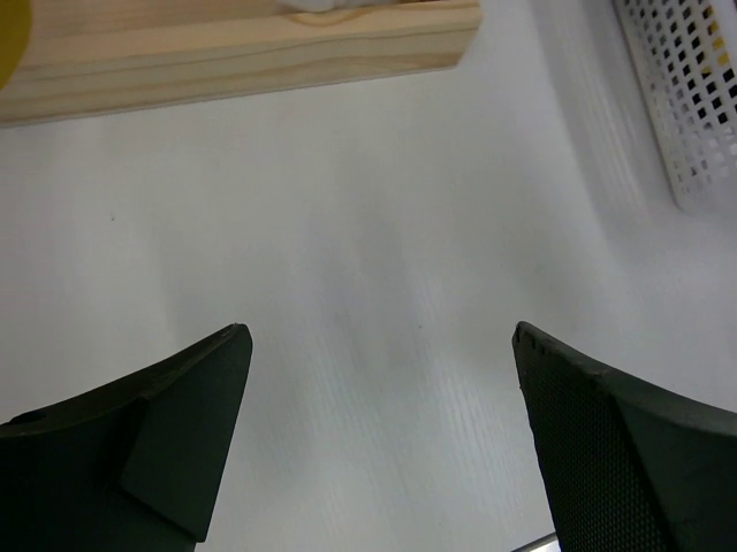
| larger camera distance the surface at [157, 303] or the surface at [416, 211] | The surface at [416, 211]. |
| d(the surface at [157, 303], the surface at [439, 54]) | 24.9 centimetres. |
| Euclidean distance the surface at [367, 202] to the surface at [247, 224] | 8.1 centimetres. |
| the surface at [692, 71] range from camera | 29.4 centimetres. |
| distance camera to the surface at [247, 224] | 28.7 centimetres. |
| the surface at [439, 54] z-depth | 31.2 centimetres. |
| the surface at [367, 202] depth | 30.4 centimetres. |
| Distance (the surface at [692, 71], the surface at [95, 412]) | 37.3 centimetres. |
